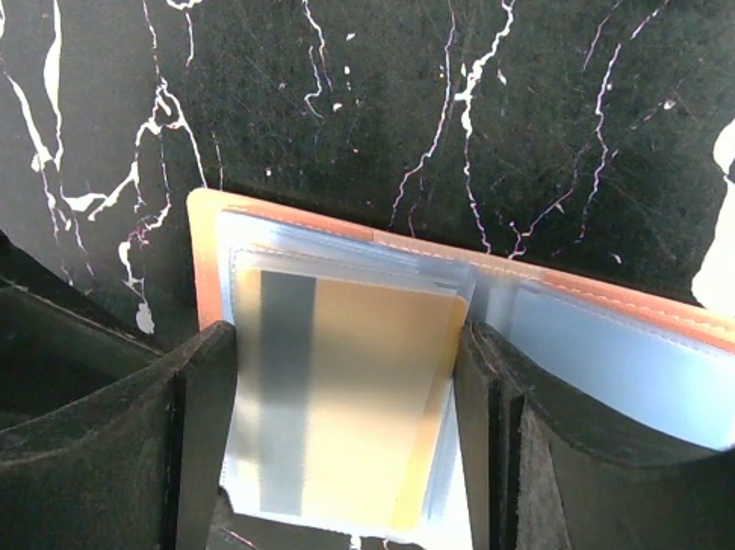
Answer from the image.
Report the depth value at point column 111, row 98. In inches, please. Looks like 7.0 in.
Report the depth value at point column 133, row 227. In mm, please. Somewhere near 197 mm.
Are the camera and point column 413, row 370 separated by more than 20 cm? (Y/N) N
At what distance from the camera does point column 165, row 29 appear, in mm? It's roughly 158 mm from the lens.
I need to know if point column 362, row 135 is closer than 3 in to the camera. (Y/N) N
